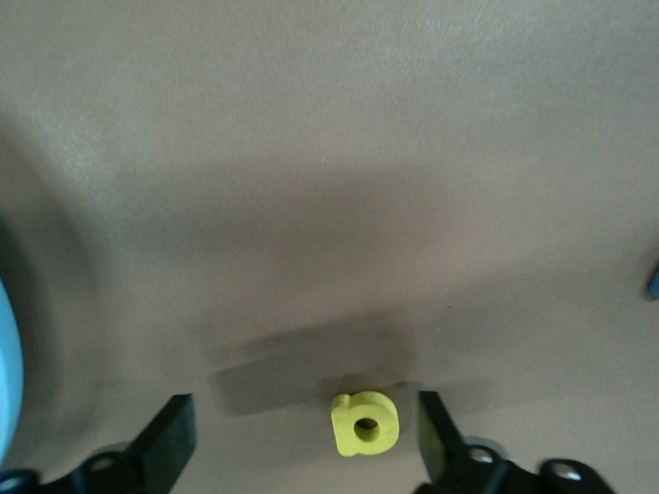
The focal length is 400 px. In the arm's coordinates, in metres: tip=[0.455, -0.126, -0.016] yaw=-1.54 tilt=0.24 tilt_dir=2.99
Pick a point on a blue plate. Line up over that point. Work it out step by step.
Blue plate: pixel (10, 344)
Going straight down, the gripper lands at: (307, 402)
Error right in the picture: about -0.090 m
Error up in the picture: about 0.046 m
Picture right, in the arm's axes = (cos(yaw), sin(yaw)) = (cos(-1.54), sin(-1.54)) = (0.031, -1.000)
Picture up, in the arm's axes = (-sin(yaw), cos(yaw)) = (1.000, 0.031)
Move = error right * picture right + error up * picture up = -0.090 * (0.031, -1.000) + 0.046 * (1.000, 0.031) = (0.043, 0.091) m
Target = tip + move = (0.455, -0.126) + (0.043, 0.091) = (0.498, -0.035) m
Length of the move = sqrt(0.043^2 + 0.091^2) = 0.101 m
Lined up already (within 0.02 m)? 0.101 >= 0.02, so no
